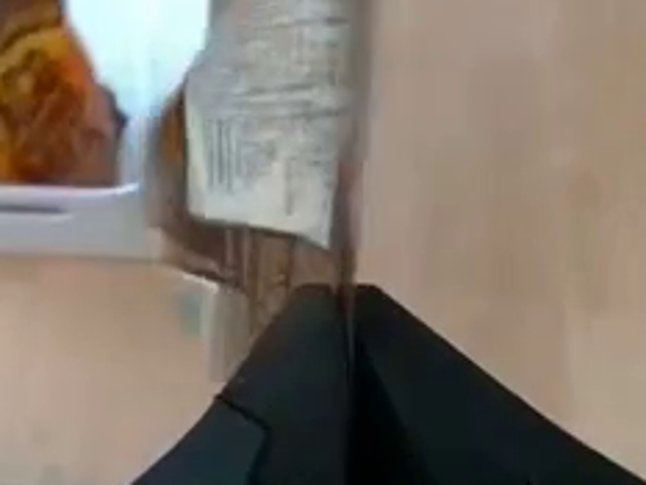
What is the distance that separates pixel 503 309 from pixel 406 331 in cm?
23.2

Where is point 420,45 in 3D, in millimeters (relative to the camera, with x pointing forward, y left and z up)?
(351, -37, 77)

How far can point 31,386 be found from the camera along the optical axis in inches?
12.17

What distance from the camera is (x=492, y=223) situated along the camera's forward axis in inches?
12.85

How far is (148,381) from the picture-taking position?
30.9cm

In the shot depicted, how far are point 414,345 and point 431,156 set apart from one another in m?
0.253

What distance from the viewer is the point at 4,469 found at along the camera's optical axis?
0.300 m

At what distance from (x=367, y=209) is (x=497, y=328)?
6.2 centimetres

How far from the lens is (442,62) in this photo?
0.348m

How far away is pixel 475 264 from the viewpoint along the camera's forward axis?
1.054 ft

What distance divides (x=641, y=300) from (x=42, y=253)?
209 millimetres

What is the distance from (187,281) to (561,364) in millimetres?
131

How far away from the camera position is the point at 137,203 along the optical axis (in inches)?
10.30

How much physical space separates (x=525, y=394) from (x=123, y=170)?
0.528 feet

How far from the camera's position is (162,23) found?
0.353 m

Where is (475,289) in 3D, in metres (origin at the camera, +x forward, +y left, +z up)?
(0.318, -0.052, -0.016)

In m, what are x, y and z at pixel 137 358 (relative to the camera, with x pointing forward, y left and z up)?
(0.312, 0.065, -0.040)

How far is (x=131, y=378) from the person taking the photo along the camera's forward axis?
30.9 cm
